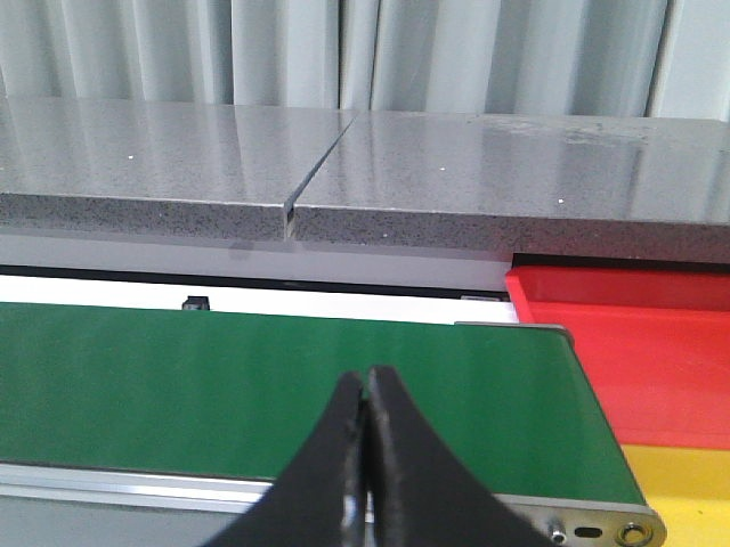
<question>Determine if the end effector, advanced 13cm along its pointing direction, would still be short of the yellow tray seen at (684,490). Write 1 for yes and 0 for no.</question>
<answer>1</answer>
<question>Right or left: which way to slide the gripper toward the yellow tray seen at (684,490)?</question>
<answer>right</answer>
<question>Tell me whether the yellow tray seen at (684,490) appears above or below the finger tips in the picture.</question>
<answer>below</answer>
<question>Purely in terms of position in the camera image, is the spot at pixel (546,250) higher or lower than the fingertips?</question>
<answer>higher</answer>
